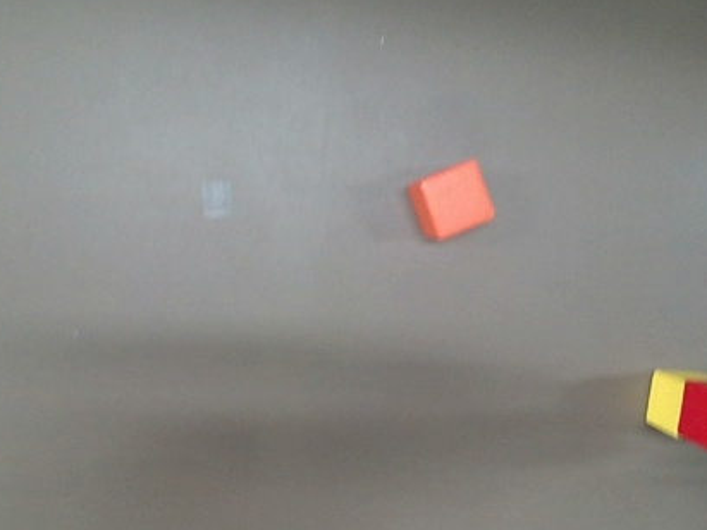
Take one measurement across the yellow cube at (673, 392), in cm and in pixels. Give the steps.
True span ≈ 5.8 cm
Endpoints: (650, 425), (689, 372)
Span in the image = √((689 - 650)² + (425 - 372)²) = 66 px
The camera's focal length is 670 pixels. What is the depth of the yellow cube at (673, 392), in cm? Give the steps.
Distance from the camera = focal length × true span / span in the image = 670 × 5.8 / 66 = 58.9 cm
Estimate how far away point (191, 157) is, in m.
0.564
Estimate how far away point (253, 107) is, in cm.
56.0
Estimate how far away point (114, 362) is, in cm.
58.6
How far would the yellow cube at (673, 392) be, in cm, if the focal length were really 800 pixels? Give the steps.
Distance from the camera = focal length × true span / span in the image = 800 × 5.8 / 66 = 70.3 cm
